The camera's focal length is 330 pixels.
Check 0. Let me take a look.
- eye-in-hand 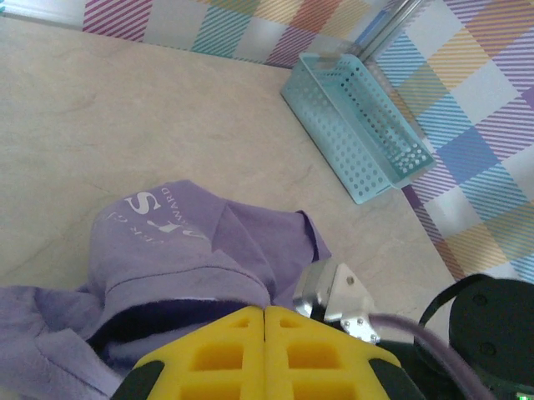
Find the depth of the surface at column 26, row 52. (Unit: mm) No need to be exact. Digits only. 396
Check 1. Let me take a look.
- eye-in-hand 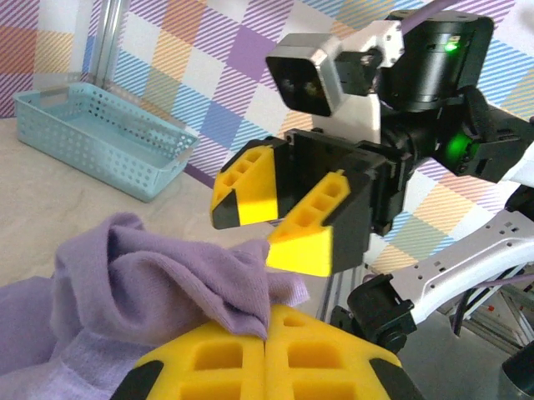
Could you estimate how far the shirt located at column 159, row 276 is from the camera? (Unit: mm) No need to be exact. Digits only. 79
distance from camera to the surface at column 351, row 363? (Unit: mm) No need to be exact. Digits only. 62
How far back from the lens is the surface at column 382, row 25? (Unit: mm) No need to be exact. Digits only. 174
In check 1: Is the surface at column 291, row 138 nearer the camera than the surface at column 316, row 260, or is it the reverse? surface at column 316, row 260
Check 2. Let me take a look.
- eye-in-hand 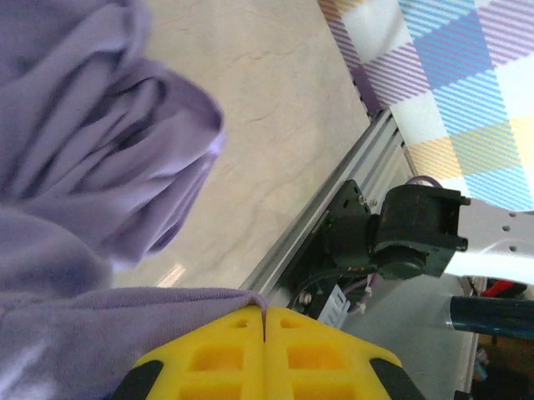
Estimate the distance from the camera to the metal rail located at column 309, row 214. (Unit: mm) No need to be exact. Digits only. 397
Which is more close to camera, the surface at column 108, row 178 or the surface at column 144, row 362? surface at column 144, row 362
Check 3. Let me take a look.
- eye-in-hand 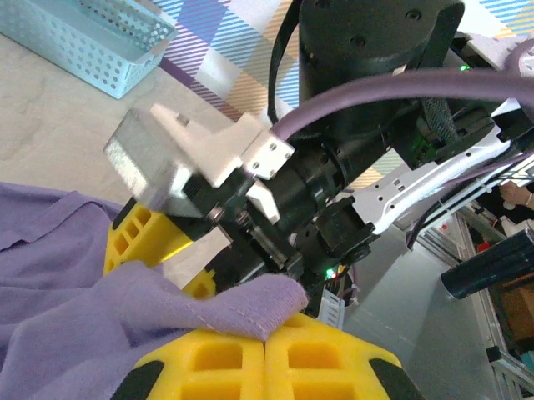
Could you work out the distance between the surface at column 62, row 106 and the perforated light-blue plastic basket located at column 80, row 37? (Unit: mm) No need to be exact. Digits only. 107
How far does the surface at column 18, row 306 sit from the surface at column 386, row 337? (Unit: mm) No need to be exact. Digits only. 525
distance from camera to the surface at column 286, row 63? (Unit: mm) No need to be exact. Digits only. 697
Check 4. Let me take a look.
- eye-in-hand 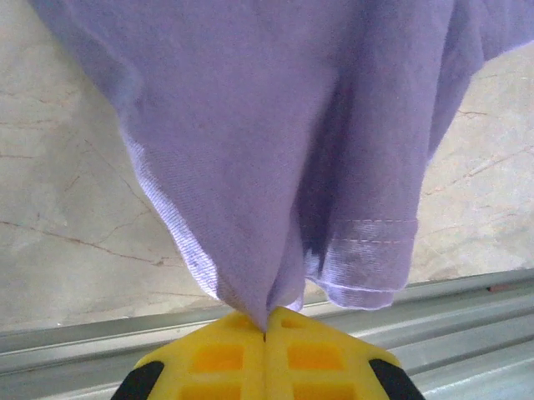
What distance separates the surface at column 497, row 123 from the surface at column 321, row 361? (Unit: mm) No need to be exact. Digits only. 155
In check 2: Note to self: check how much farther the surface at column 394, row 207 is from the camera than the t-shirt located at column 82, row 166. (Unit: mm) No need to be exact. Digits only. 130
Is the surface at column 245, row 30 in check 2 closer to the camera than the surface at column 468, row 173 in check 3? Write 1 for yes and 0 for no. 1
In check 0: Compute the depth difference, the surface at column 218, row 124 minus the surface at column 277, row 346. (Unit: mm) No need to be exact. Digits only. 440
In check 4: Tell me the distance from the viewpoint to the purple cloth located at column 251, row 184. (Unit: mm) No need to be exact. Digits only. 104
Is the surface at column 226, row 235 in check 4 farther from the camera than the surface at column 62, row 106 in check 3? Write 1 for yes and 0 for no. 0
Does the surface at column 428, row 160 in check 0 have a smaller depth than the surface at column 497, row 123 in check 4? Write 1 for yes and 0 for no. 0
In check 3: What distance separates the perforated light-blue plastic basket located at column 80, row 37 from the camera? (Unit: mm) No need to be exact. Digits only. 491
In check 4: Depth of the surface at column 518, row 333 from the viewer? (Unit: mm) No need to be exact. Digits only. 246
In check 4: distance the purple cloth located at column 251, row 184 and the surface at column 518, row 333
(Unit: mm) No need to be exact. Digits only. 266
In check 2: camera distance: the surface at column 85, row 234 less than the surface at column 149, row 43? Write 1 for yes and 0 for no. 1
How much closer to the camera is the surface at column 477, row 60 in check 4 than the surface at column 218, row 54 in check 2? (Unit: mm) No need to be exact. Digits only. 201
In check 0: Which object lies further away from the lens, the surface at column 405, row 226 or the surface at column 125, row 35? surface at column 405, row 226
